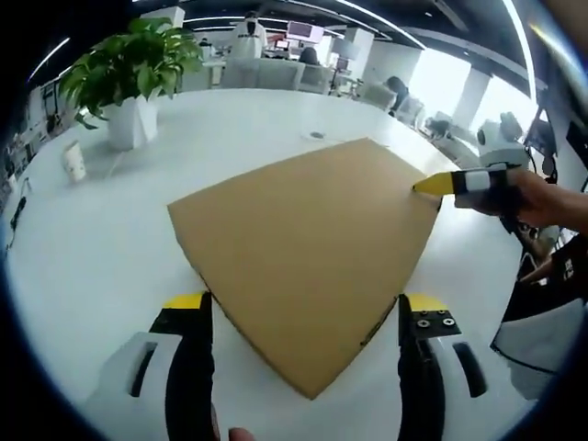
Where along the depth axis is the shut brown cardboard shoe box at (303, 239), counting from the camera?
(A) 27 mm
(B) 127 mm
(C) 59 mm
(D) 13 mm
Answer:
(B)
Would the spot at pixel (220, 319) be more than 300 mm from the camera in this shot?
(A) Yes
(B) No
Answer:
(B)
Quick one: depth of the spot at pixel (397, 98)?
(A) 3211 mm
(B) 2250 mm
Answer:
(B)
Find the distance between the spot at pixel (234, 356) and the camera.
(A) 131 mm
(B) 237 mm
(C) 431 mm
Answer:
(A)
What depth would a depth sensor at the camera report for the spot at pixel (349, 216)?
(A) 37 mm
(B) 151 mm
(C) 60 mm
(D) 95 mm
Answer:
(B)
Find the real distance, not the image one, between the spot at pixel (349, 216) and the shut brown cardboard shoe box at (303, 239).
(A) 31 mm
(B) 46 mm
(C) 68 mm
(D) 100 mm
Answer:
(B)
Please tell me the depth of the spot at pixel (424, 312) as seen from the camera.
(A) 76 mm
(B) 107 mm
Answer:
(A)
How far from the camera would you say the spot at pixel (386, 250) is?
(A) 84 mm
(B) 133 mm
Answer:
(B)
